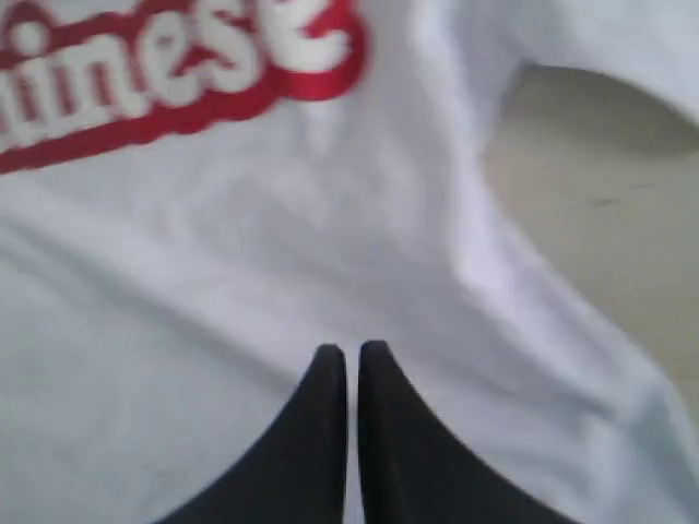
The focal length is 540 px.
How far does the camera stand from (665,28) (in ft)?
0.634

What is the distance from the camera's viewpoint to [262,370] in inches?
10.19

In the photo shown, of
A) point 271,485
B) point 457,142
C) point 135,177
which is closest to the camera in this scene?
point 271,485

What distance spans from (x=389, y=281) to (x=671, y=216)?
0.360ft

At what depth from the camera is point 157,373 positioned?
27.9cm

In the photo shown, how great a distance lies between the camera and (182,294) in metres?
0.270

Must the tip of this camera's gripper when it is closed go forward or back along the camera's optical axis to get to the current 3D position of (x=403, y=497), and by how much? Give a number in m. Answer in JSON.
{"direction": "back", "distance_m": 0.056}

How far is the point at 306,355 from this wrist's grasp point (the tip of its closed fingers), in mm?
134

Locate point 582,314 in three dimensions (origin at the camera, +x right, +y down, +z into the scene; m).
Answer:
(0.092, 0.029, 0.212)

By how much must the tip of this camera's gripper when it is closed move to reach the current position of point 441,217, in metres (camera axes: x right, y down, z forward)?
(0.038, -0.043, 0.103)

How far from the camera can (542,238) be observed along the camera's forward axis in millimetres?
216

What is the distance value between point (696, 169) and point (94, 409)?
0.305 metres

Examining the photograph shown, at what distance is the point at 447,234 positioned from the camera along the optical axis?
0.224m

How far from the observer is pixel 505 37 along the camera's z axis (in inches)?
8.44

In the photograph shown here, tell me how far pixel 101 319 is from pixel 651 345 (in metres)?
0.259

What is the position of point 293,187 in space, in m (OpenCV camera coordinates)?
(-0.025, -0.025, 0.247)

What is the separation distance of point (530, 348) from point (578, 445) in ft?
0.133

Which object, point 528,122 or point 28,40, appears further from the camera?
point 28,40

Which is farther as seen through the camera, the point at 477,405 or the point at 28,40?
the point at 28,40

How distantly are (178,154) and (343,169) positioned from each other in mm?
87

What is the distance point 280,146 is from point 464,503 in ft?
0.669

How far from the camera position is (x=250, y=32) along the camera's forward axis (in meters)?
0.242

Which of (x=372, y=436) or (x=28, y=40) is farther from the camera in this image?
(x=28, y=40)

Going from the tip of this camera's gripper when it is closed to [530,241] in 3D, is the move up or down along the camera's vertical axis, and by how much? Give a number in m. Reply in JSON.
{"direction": "up", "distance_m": 0.033}

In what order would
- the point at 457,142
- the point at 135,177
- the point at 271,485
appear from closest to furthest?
the point at 271,485 < the point at 457,142 < the point at 135,177

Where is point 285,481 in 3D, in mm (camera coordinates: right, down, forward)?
(-8, 30, 68)

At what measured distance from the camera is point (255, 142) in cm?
25.2
